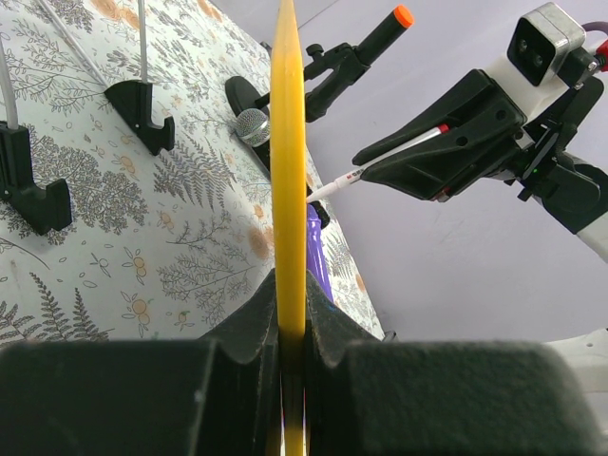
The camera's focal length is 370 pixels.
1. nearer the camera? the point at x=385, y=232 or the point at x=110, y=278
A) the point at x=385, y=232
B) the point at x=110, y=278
B)
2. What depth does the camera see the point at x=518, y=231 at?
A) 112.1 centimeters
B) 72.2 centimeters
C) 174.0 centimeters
B)
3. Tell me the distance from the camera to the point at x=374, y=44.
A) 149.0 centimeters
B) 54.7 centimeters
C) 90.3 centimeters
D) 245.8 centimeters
B)
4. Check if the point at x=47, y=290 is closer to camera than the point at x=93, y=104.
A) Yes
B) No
A)
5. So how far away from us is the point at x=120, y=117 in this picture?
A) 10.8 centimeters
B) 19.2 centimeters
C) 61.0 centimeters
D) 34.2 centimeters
D)
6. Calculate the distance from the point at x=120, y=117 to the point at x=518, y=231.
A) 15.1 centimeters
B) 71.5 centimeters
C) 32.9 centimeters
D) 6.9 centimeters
B)
